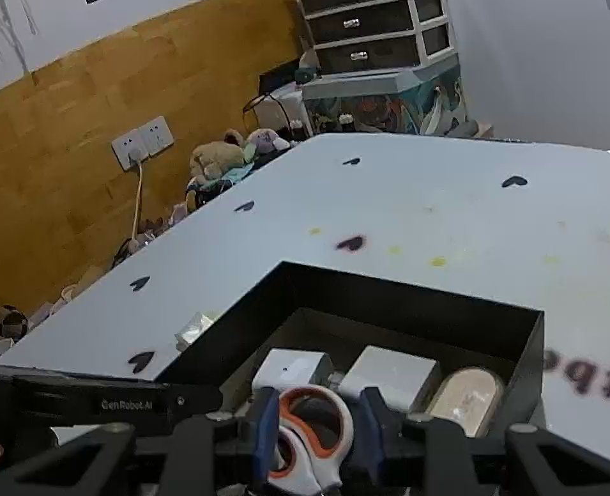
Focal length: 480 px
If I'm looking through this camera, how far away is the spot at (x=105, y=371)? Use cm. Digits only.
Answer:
43.0
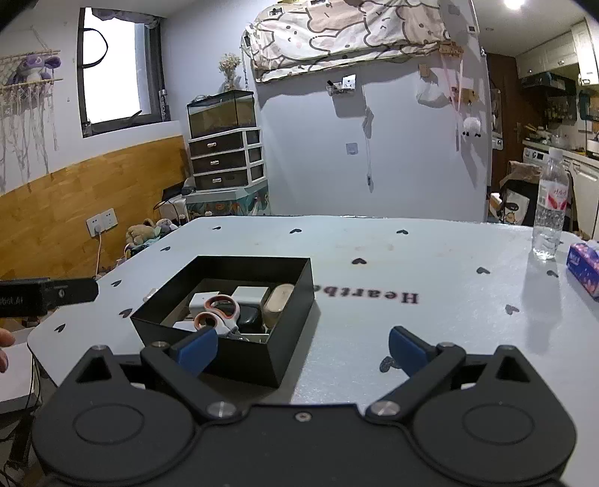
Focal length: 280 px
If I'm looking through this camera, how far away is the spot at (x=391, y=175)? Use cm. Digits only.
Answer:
124.8
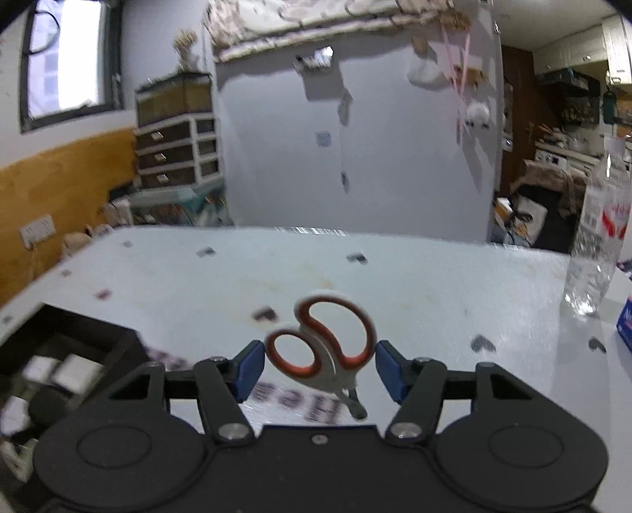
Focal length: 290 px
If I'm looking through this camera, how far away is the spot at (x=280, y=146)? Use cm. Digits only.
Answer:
111.4
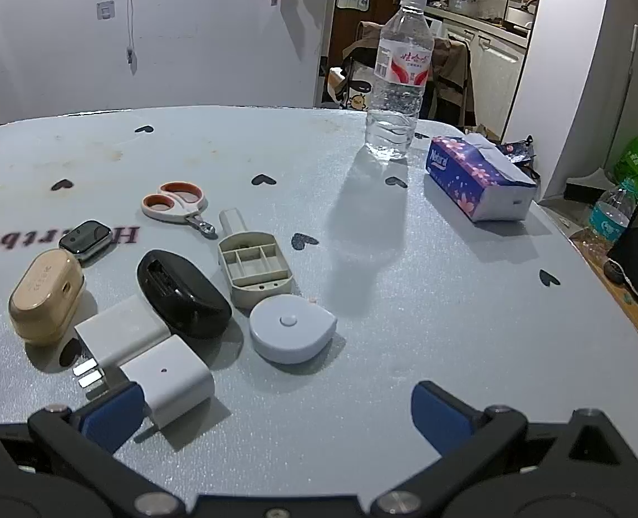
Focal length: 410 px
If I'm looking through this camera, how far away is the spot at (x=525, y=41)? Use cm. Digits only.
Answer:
162.2
